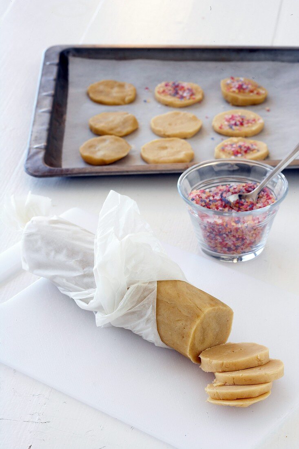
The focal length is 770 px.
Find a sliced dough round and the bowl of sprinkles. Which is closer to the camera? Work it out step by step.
Sliced dough round: pixel (252, 375), depth ≈ 52.7 cm
Bowl of sprinkles: pixel (225, 218), depth ≈ 64.4 cm
Depths: 52.7 < 64.4
Closer to the camera: sliced dough round
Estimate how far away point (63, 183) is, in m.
0.794
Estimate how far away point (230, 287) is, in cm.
63.9
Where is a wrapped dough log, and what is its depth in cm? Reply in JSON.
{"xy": [126, 278], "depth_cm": 57.6}
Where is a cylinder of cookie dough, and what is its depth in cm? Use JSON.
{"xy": [190, 318], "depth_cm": 55.4}
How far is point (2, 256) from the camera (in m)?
0.679
